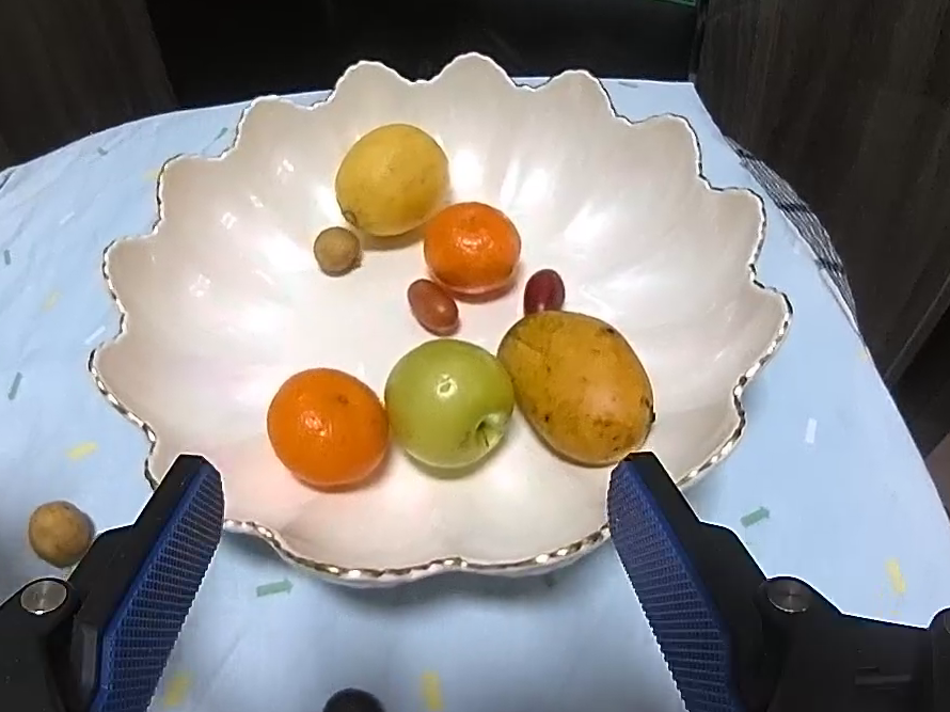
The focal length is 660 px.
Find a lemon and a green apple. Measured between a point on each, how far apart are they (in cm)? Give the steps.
Lemon: at (390, 185), depth ~ 31.1 cm
Green apple: at (448, 392), depth ~ 22.9 cm
Gap in the image plane ~ 8.9 cm
Depth gap = 31.1 - 22.9 = 8.2 cm
Straight-line distance = sqrt(gap in the image plane**2 + depth gap**2) = sqrt(8.9**2 + 8.2**2) = 12.1 cm
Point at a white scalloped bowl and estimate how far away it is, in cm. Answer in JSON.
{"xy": [223, 296], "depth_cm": 30.9}
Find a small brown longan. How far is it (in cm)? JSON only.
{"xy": [58, 532], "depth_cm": 22.7}
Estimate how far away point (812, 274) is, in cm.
30.1
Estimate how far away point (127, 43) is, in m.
0.691
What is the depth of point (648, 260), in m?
0.300
